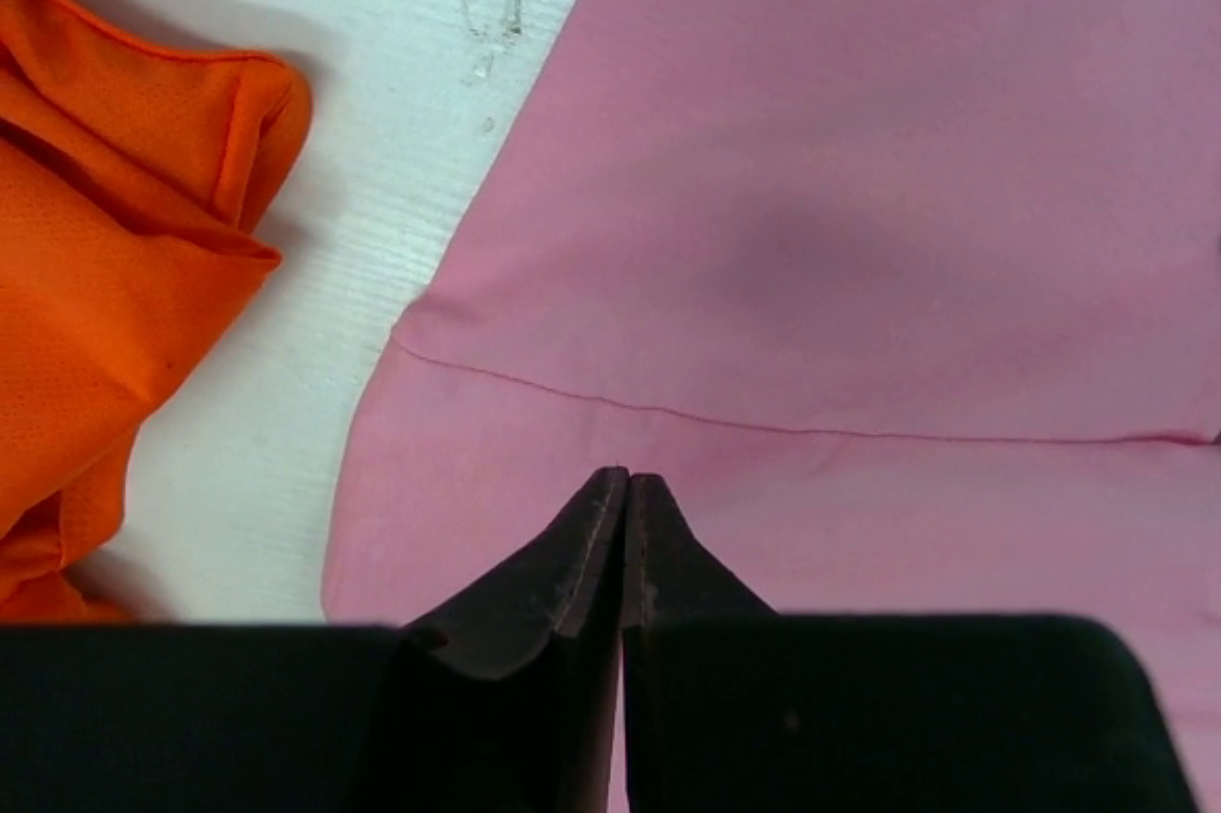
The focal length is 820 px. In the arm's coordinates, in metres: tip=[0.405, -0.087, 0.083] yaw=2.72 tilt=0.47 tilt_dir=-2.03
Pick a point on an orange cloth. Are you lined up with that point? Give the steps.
Orange cloth: pixel (126, 256)
Spot straight below the gripper: (634, 360)
Offset right in the image ~ -0.097 m
Offset up in the image ~ 0.036 m
Image right, in the arm's axes = (cos(yaw), sin(yaw)) = (cos(2.72), sin(2.72)) = (-0.912, 0.409)
Image up, in the arm's axes = (-sin(yaw), cos(yaw)) = (-0.409, -0.912)
Move = offset right * image right + offset up * image up = -0.097 * (-0.912, 0.409) + 0.036 * (-0.409, -0.912) = (0.074, -0.073) m
Goal = tip + move = (0.405, -0.087) + (0.074, -0.073) = (0.479, -0.160) m
Length of the move = sqrt(0.074**2 + (-0.073)**2) = 0.104 m
Lined up (within 0.02 m)? 0.104 >= 0.02, so no
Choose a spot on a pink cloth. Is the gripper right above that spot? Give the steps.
Pink cloth: pixel (879, 153)
Spot straight below the gripper: (634, 360)
Offset right in the image ~ 0.055 m
Offset up in the image ~ 0.051 m
Image right, in the arm's axes = (cos(yaw), sin(yaw)) = (cos(2.72), sin(2.72)) = (-0.912, 0.409)
Image up, in the arm's axes = (-sin(yaw), cos(yaw)) = (-0.409, -0.912)
Move = offset right * image right + offset up * image up = 0.055 * (-0.912, 0.409) + 0.051 * (-0.409, -0.912) = (-0.071, -0.024) m
Goal = tip + move = (0.405, -0.087) + (-0.071, -0.024) = (0.334, -0.111) m
Length of the move = sqrt((-0.071)**2 + (-0.024)**2) = 0.075 m
Lined up (within 0.02 m)? 0.075 >= 0.02, so no
